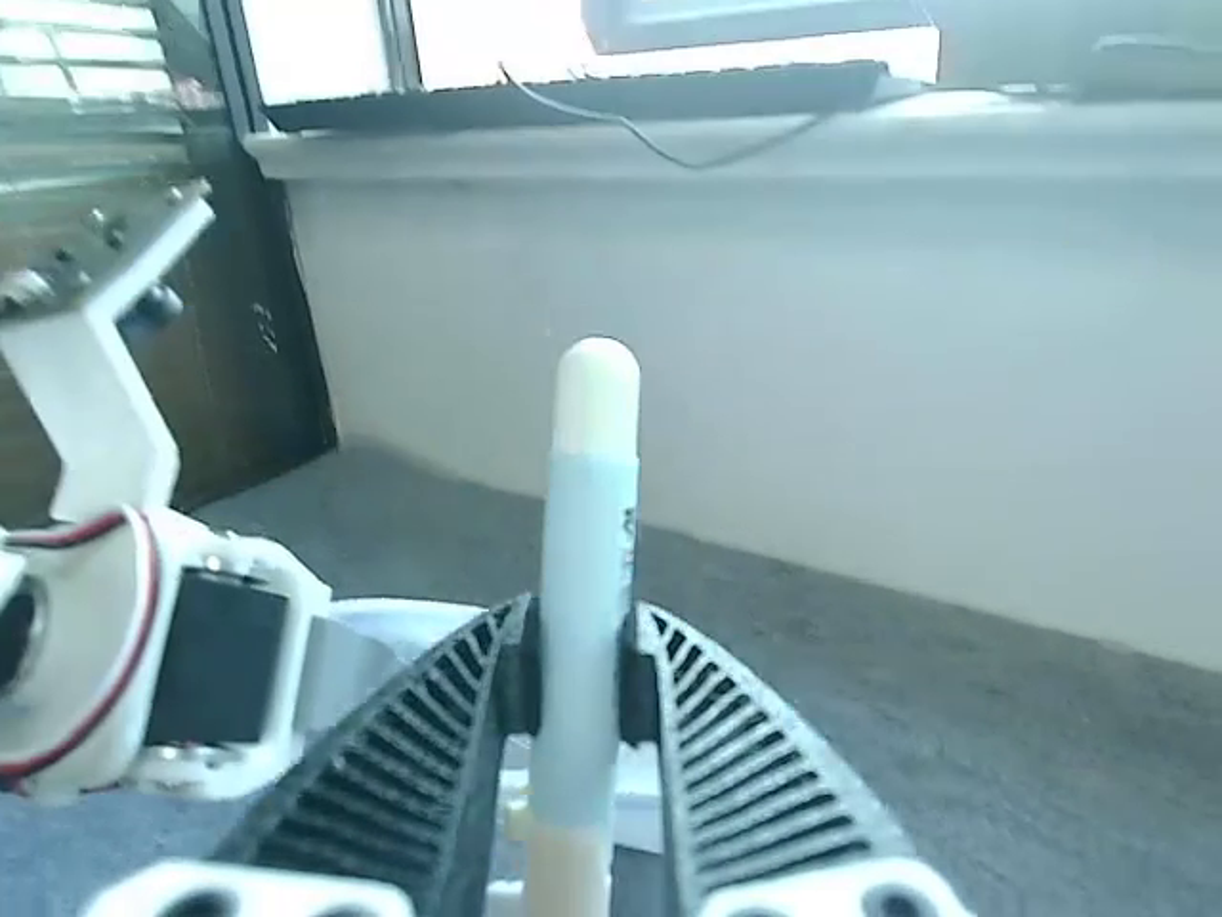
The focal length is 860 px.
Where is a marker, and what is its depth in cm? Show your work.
Pixel: (596, 467)
Edge pixels: (541, 625), (620, 630)
Size in the image = √((620 − 541)² + (630 − 625)²) = 79 px
True size ≈ 1.1 cm
Distance = focal length × true size / size in the image = 860 × 1.1 / 79 = 12.0 cm
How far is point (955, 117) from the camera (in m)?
0.394
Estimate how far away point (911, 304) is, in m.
0.463
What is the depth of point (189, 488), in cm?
73.8
